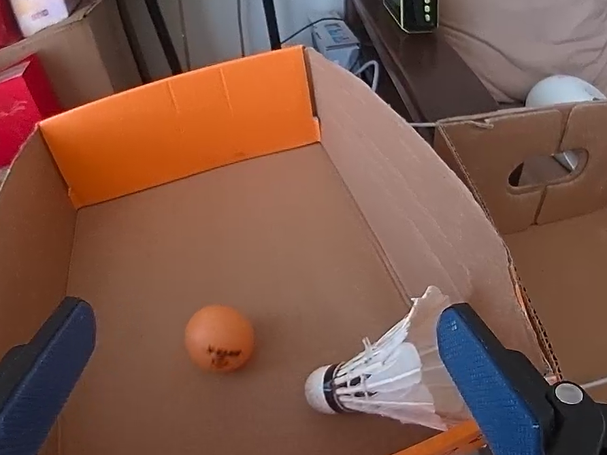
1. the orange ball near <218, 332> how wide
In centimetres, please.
That'd be about 3.8 cm.
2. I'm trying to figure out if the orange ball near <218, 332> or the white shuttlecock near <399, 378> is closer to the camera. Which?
The white shuttlecock, by the look of it.
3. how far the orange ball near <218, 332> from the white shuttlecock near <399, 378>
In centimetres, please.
Close to 10.3 cm.
